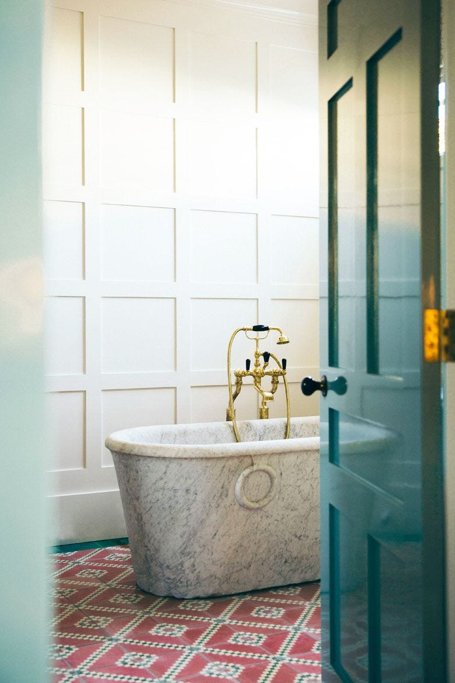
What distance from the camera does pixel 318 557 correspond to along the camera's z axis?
310 centimetres

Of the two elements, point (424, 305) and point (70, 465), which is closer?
point (424, 305)

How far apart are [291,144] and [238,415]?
1.73 metres

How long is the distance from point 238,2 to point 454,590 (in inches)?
143

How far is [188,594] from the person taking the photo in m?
2.91

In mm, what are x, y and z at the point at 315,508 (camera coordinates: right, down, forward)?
(401, 756, 3077)

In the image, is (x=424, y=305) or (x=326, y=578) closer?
(x=424, y=305)

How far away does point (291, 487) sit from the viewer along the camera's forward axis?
302 cm

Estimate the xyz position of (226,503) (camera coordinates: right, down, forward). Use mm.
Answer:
(-5, 692, 2888)

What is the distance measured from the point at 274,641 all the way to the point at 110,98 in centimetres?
291

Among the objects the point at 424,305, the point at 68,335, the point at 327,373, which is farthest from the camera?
the point at 68,335

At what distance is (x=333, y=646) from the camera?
1.81 metres

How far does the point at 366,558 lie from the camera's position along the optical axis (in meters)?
1.60

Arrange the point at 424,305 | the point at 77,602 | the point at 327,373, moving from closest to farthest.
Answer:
the point at 424,305, the point at 327,373, the point at 77,602

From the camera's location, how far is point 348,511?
1.72 metres

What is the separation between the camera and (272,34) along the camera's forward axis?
4.15 metres

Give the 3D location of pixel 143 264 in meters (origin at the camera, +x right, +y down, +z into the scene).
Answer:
(-0.48, -0.44, 3.89)

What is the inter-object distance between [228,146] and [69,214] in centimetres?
105

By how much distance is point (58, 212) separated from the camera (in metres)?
3.70

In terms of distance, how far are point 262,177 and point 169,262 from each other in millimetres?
808

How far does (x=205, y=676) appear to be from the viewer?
2.24m

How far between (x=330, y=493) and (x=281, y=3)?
10.7 ft

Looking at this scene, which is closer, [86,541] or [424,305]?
[424,305]
